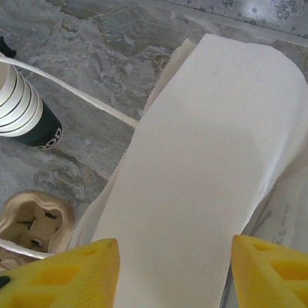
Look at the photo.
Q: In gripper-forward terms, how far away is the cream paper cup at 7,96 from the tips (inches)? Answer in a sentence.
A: Along where the gripper points, the separation between its tips and the cream paper cup at 7,96 is 9.2 inches.
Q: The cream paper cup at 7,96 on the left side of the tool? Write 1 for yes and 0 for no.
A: 1
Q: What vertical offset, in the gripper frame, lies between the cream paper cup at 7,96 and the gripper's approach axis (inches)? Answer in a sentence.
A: In the gripper frame, the vertical correction needed to align with the cream paper cup at 7,96 is 0.3 inches up.
